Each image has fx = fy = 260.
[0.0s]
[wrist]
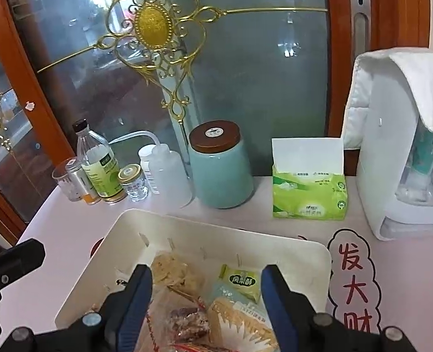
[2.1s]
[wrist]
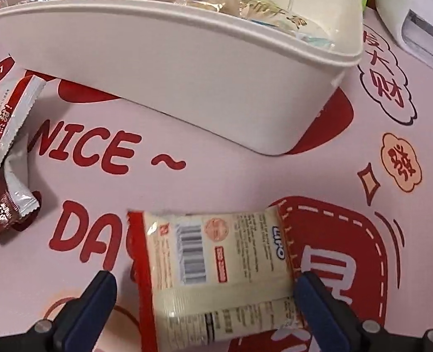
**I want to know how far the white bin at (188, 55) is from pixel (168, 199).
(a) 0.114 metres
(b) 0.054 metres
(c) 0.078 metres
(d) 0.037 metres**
(c) 0.078 metres

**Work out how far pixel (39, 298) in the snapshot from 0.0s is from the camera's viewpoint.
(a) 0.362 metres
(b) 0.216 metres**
(a) 0.362 metres

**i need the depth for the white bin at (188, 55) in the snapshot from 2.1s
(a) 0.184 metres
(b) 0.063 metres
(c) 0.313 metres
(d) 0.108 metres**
(d) 0.108 metres

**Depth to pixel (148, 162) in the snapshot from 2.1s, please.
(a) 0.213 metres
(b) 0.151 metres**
(b) 0.151 metres

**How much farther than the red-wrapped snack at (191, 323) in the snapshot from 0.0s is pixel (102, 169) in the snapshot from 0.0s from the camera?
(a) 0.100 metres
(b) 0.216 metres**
(b) 0.216 metres

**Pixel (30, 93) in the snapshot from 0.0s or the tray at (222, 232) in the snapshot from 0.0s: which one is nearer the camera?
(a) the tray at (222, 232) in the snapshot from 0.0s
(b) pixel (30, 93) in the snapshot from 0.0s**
(a) the tray at (222, 232) in the snapshot from 0.0s

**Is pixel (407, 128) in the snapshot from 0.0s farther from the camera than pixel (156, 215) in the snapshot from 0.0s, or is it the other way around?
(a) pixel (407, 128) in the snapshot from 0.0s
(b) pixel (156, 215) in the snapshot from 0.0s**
(b) pixel (156, 215) in the snapshot from 0.0s

